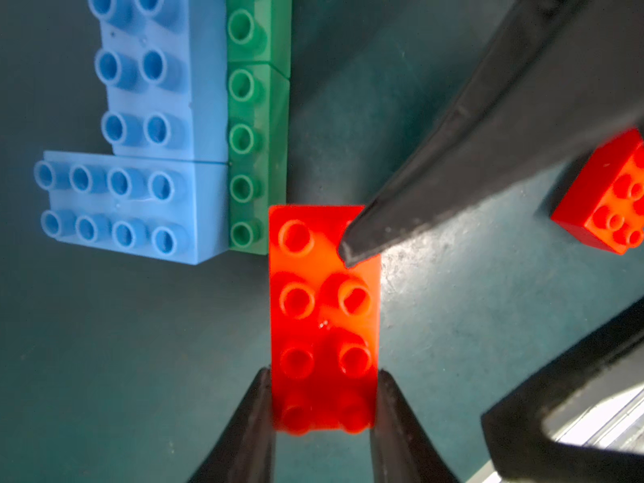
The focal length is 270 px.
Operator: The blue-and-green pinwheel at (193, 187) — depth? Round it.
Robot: 4 in
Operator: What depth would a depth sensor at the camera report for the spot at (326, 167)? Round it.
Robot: 5 in
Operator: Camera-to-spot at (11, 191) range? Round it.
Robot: 4 in
